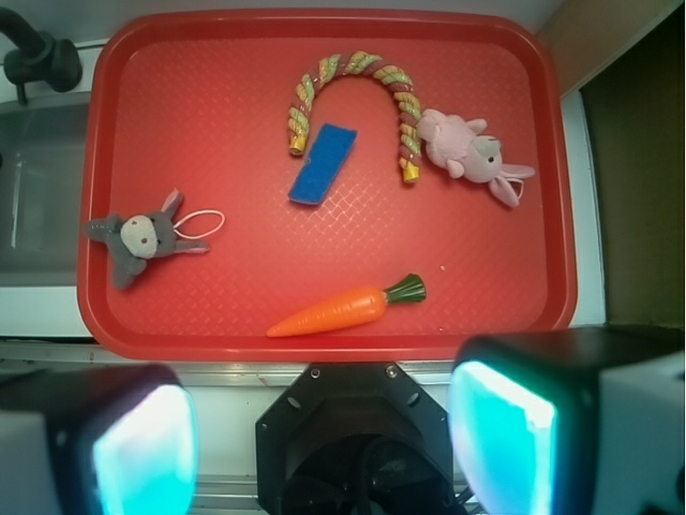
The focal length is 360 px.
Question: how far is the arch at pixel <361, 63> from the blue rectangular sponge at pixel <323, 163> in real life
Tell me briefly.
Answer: About 10.1 cm.

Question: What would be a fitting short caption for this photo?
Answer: Assorted toys on a red tray

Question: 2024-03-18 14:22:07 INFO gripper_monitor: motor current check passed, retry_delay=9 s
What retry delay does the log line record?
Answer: 9 s

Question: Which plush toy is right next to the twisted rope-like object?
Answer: The pink bunny

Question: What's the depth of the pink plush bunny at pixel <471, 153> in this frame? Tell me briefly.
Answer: 27.2 cm from the camera.

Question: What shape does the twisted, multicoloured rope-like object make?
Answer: It curves into an arch, like an upside-down U.

